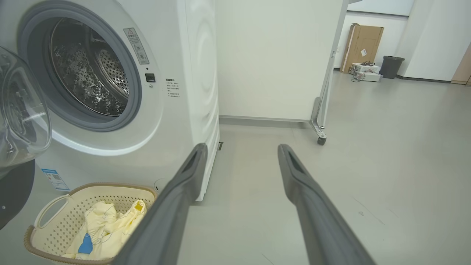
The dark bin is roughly 23 centimetres across.
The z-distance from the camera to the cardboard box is 254 centimetres.
